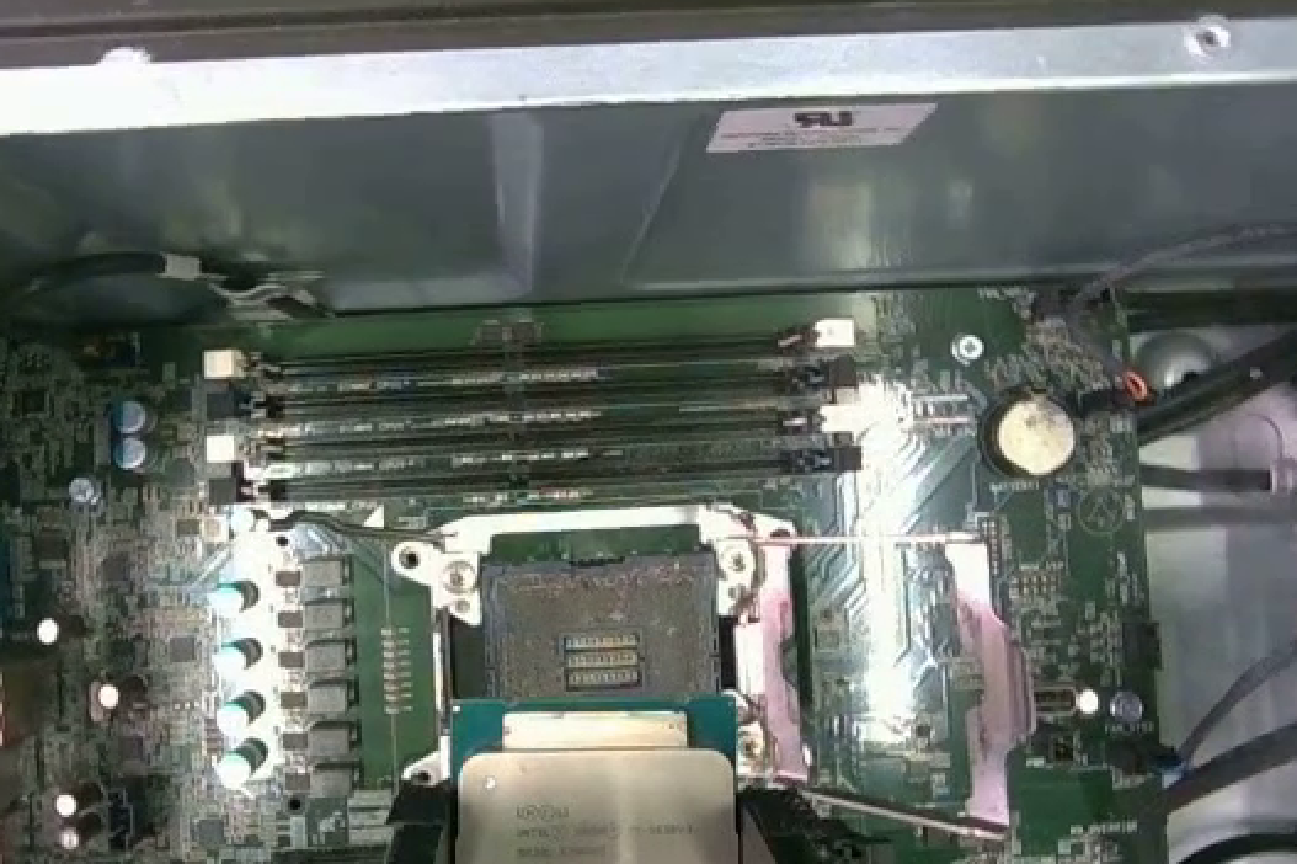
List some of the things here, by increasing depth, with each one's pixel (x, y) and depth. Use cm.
- metal CPU socket: [631, 626], 24.6 cm
- black memory slot: [665, 407], 24.9 cm

